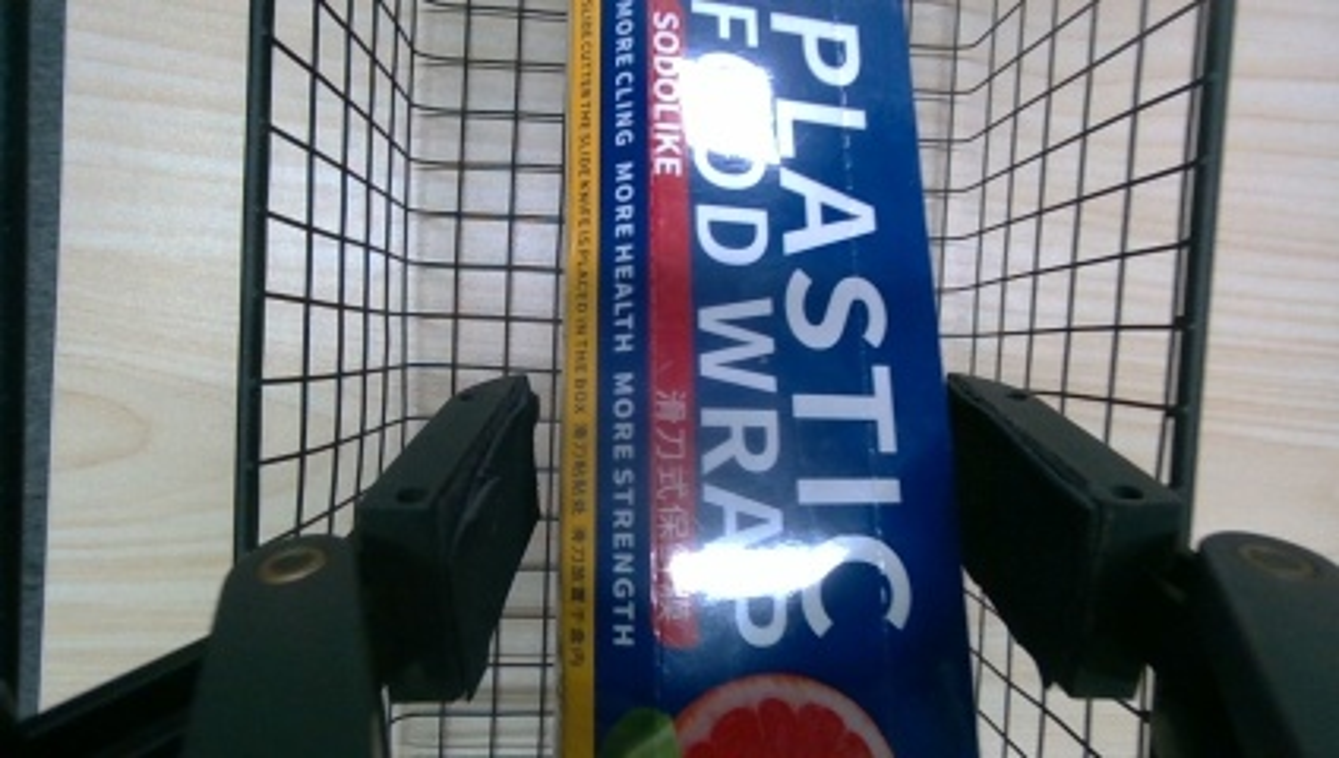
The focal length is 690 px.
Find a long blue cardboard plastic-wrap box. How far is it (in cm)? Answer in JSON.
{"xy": [765, 623], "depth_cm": 6.8}
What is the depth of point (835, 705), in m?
0.07
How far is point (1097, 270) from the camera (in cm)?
19.5
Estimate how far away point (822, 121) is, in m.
0.08
